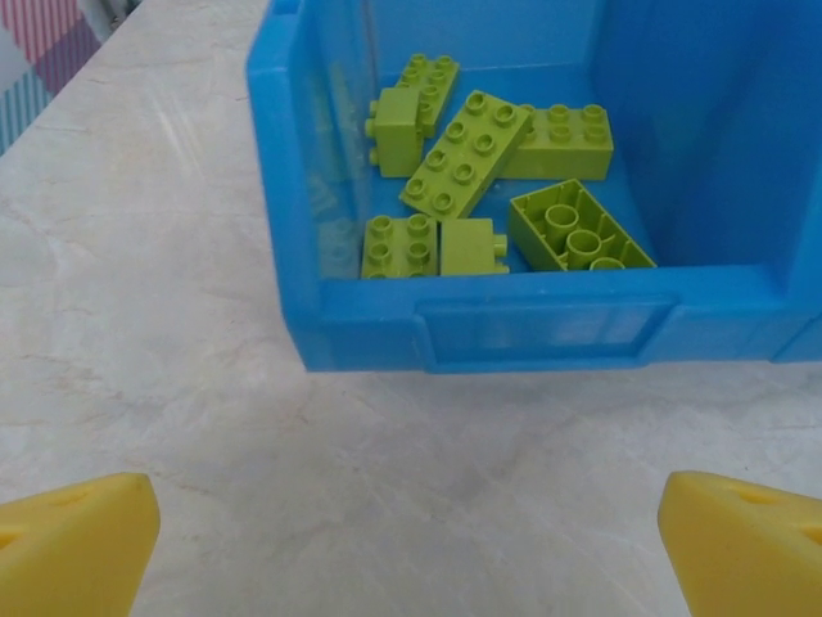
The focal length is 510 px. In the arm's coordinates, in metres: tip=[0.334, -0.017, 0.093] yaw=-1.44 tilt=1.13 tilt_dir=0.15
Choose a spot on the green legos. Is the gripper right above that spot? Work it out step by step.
Green legos: at (495, 167)
Going straight down, the gripper lands at: (417, 582)
Offset right in the picture ≈ 0.038 m
Offset up in the picture ≈ 0.160 m
Picture right, in the arm's axes = (cos(yaw), sin(yaw)) = (cos(-1.44), sin(-1.44)) = (0.130, -0.991)
Picture up, in the arm's axes = (-sin(yaw), cos(yaw)) = (0.991, 0.130)
Move = offset right · picture right + offset up · picture up = 0.038 · (0.130, -0.991) + 0.160 · (0.991, 0.130) = (0.164, -0.017) m
New position = tip + move = (0.334, -0.017) + (0.164, -0.017) = (0.498, -0.034) m
Distance to move = √(0.164² + (-0.017)²) = 0.165 m
Lined up (within 0.02 m)? 0.165 ≥ 0.02, so no
